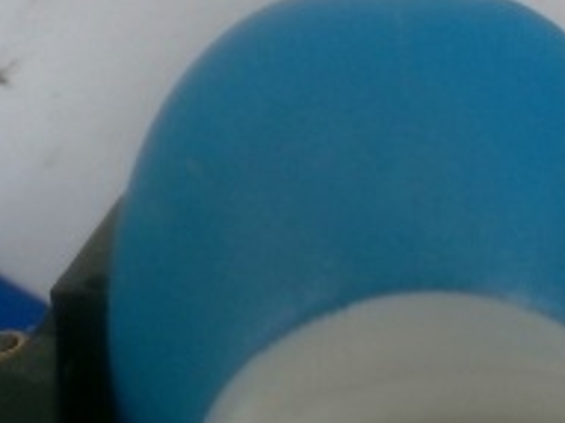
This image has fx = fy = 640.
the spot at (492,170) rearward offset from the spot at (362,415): 2.2 cm
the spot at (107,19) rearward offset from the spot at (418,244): 20.6 cm
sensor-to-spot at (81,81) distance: 28.7 cm
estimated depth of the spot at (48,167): 29.8 cm
